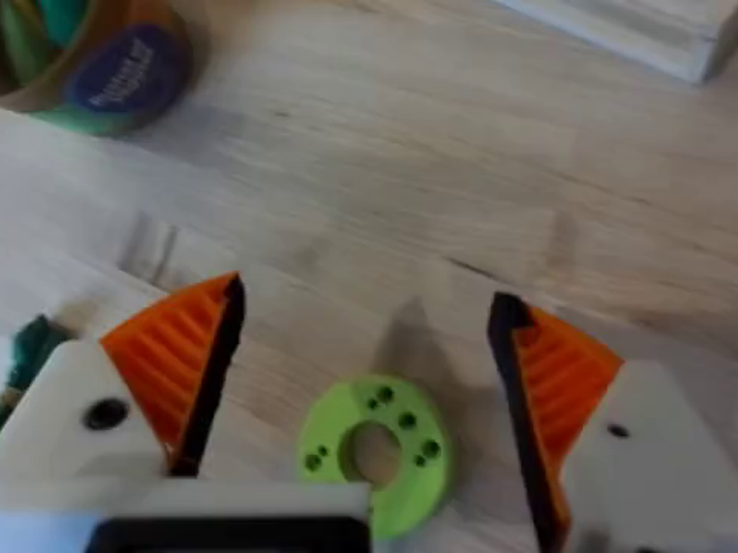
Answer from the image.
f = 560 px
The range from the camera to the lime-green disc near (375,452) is 325mm.
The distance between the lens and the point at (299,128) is 381mm.
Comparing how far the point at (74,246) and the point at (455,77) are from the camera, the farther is the point at (74,246).
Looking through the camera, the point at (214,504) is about 110mm away.
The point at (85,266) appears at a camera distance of 429mm.
